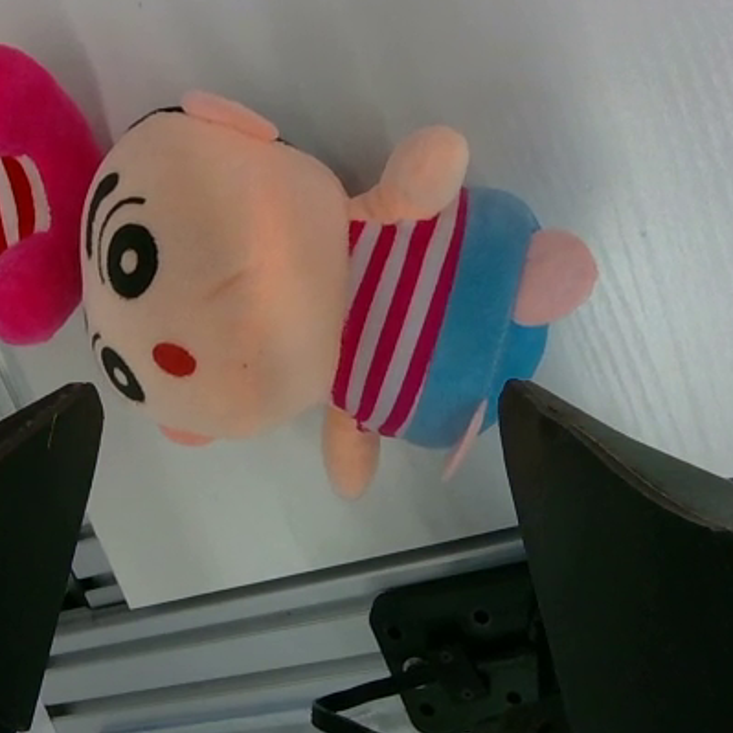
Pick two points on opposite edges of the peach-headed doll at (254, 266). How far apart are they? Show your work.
Actual span ≈ 15.1 cm
Edge pixels: (85, 211), (539, 358)
Span in the image = sqrt((539 - 85)^2 + (358 - 211)^2) = 477 px
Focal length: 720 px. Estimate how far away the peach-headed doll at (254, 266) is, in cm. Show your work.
Depth = focal length * actual span / span in the image = 720 * 15.1 / 477 = 22.8 cm
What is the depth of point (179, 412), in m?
0.23
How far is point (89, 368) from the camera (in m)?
0.35
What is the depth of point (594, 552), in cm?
10.0
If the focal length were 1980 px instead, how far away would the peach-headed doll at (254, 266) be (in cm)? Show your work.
Depth = focal length * actual span / span in the image = 1980 * 15.1 / 477 = 62.7 cm
